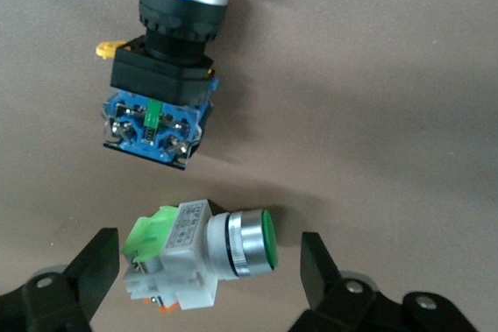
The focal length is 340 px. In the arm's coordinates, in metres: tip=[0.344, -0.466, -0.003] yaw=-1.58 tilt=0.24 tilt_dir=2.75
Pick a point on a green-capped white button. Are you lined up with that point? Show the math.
Green-capped white button: at (203, 251)
Spot straight below the gripper: (210, 253)
Gap right in the image ≈ 0.002 m
Gap up in the image ≈ 0.021 m
Image right, in the arm's axes = (cos(yaw), sin(yaw)) = (cos(-1.58), sin(-1.58)) = (-0.009, -1.000)
Image up, in the arm's axes = (-sin(yaw), cos(yaw)) = (1.000, -0.009)
Move = gap right · image right + gap up · image up = 0.002 · (-0.009, -1.000) + 0.021 · (1.000, -0.009) = (0.021, -0.002) m
Target = tip + move = (0.344, -0.466) + (0.021, -0.002) = (0.365, -0.468) m
Length of the move = √(0.021² + (-0.002)²) = 0.021 m
Lined up (within 0.02 m)? 0.021 ≥ 0.02, so no
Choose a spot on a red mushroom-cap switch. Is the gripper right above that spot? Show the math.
Red mushroom-cap switch: at (168, 65)
Spot straight below the gripper: (210, 253)
Gap right in the image ≈ -0.006 m
Gap up in the image ≈ 0.095 m
Image right, in the arm's axes = (cos(yaw), sin(yaw)) = (cos(-1.58), sin(-1.58)) = (-0.009, -1.000)
Image up, in the arm's axes = (-sin(yaw), cos(yaw)) = (1.000, -0.009)
Move = gap right · image right + gap up · image up = -0.006 · (-0.009, -1.000) + 0.095 · (1.000, -0.009) = (0.095, 0.005) m
Target = tip + move = (0.344, -0.466) + (0.095, 0.005) = (0.439, -0.461) m
Length of the move = √(0.095² + 0.005²) = 0.095 m
Lined up (within 0.02 m)? 0.095 ≥ 0.02, so no
